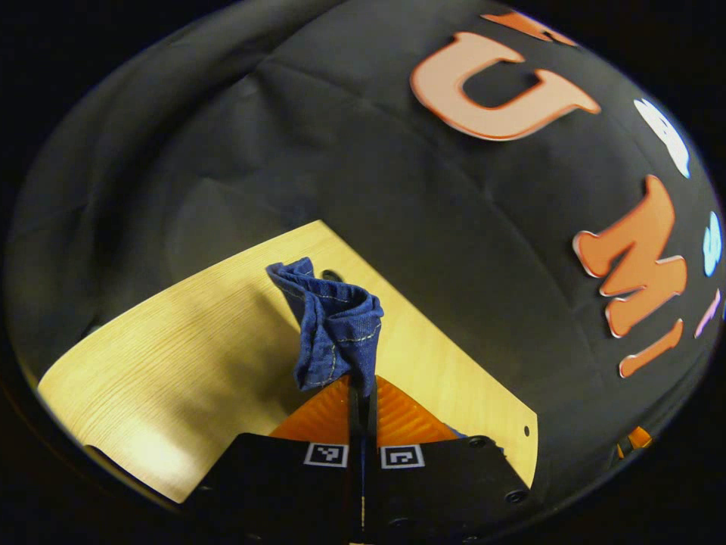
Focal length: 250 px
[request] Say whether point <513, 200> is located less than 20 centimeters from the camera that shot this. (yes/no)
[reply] No
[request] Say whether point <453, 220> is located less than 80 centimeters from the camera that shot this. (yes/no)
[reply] Yes
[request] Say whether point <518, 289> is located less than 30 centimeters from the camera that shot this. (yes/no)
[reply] No
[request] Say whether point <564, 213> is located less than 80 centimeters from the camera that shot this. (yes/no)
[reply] Yes
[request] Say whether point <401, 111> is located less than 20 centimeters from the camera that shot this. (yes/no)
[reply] No
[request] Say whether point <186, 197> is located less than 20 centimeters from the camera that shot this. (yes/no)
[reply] No
